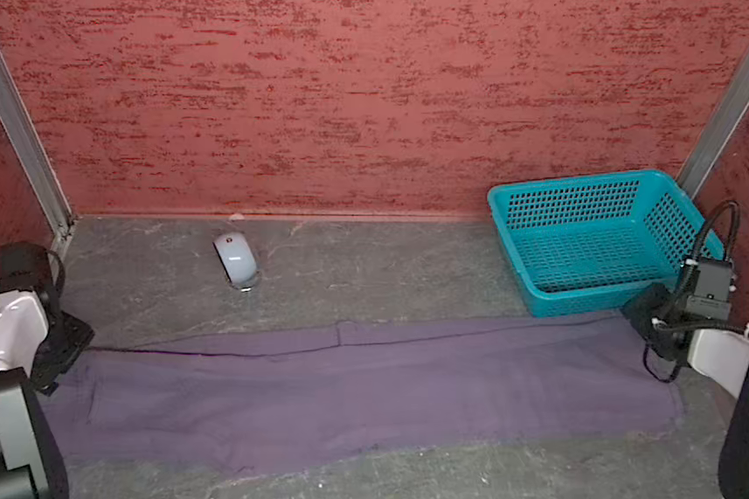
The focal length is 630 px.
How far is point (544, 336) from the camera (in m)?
1.07
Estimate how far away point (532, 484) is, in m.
0.91
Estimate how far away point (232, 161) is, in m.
1.17
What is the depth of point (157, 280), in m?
1.14
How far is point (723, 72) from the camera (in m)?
1.03
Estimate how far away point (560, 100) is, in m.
1.06
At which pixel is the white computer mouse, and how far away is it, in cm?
(232, 248), 107.6 cm
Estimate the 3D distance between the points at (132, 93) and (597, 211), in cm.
87.1
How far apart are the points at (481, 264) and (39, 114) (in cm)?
82.8
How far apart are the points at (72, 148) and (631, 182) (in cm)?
103.2
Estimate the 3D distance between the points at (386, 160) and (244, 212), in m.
0.31
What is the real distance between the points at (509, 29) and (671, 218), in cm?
48.2
